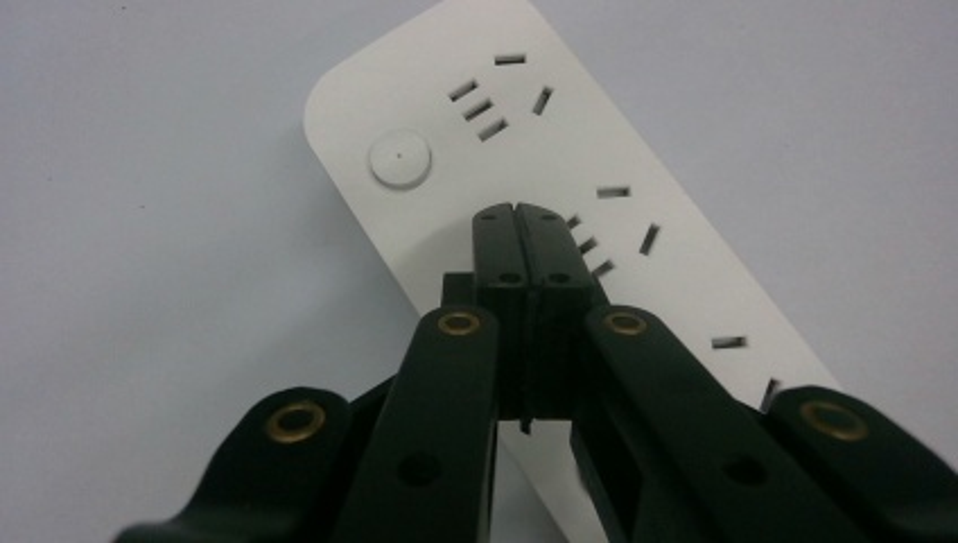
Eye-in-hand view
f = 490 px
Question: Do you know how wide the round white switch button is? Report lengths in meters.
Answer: 0.014

